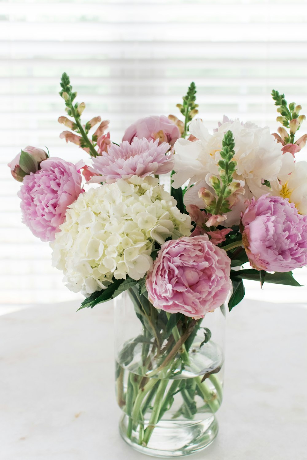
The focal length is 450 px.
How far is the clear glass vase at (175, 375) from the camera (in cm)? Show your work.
Edge pixels: (137, 287), (137, 450)
True size ~ 24.7 cm
Size in the image = 450 - 287 = 163 px
Depth = focal length * true size / size in the image = 450 * 24.7 / 163 = 68.2 cm
